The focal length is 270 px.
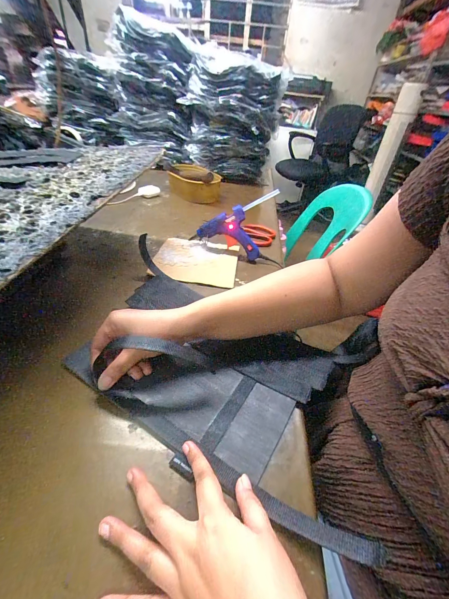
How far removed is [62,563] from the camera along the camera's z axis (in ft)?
0.647

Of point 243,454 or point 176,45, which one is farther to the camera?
point 176,45

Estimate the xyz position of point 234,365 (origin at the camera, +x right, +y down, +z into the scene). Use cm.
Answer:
(1.3, 8.5, 33.8)

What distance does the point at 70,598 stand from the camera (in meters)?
0.181

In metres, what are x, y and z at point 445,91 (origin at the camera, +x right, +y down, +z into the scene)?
(1.278, -1.194, 1.566)

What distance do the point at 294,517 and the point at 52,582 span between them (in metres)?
0.186

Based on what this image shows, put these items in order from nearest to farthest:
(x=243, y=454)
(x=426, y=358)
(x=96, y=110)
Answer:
(x=426, y=358) → (x=243, y=454) → (x=96, y=110)

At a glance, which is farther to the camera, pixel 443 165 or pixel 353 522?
pixel 353 522

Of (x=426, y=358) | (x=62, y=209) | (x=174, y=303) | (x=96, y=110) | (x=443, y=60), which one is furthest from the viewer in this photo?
(x=443, y=60)

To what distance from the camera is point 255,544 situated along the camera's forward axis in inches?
6.55

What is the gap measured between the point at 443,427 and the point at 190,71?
1.017 meters

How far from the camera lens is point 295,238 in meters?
1.086

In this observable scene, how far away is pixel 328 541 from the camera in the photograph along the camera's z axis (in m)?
0.197

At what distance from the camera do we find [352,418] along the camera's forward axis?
306 millimetres

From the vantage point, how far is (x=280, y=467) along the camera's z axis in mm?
252

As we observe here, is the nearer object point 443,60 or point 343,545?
point 343,545

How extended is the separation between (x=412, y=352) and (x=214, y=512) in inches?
7.30

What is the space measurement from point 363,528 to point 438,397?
0.176 meters

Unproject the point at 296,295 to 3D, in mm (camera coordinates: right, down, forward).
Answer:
(90, -5, 332)

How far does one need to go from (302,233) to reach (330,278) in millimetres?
788

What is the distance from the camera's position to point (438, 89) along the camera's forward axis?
61.95 inches

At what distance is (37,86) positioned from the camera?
928 mm

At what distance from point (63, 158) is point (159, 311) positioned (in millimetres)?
318
